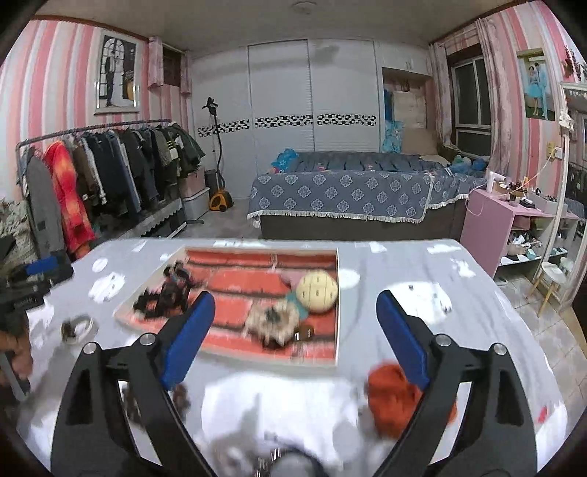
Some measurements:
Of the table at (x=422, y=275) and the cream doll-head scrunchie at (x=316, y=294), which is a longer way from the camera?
The table is the more distant one.
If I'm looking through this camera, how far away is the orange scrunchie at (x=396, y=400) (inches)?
5.8 in.
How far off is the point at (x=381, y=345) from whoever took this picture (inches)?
9.2 in or so.
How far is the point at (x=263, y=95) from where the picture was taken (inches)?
It's 116.4 in away.
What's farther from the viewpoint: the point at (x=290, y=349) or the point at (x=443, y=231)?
It would be the point at (x=443, y=231).
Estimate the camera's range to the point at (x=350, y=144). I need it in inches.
Maybe 124.8 in.
